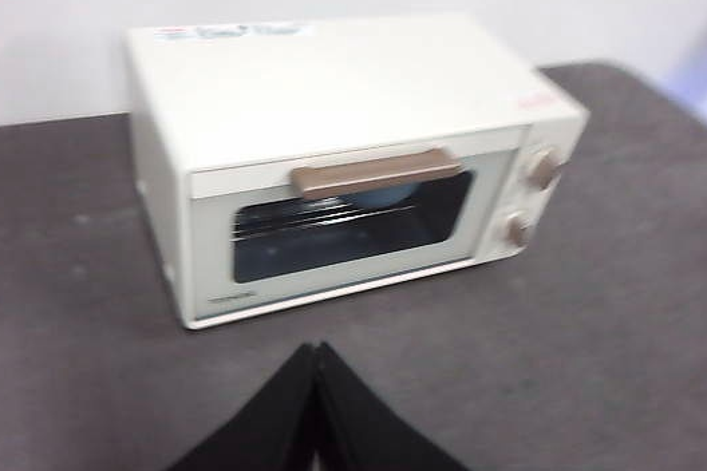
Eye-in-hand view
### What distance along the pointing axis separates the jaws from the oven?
Estimated 13.2 in.

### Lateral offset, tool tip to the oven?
Roughly 0.9 in to the right for the oven.

